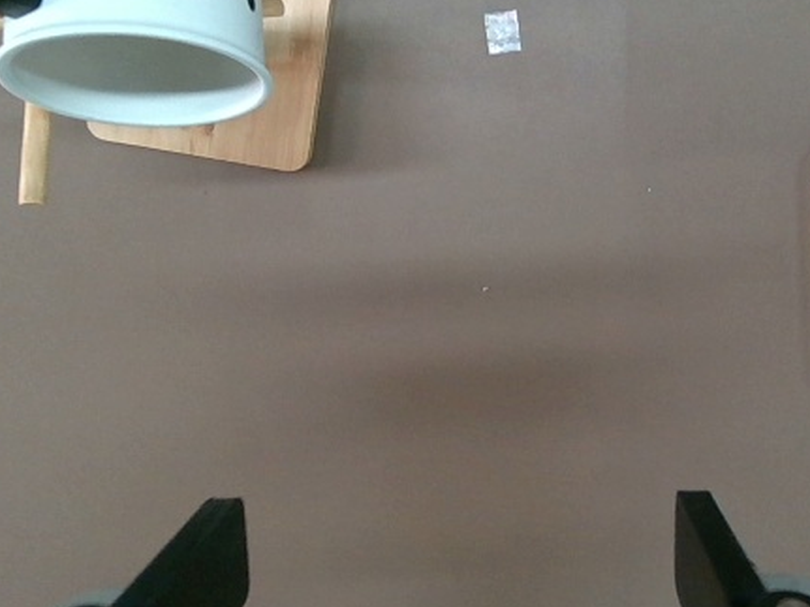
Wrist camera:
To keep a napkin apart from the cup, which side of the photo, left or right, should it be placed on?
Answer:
Right.
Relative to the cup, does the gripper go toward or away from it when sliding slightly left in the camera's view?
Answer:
Toward.
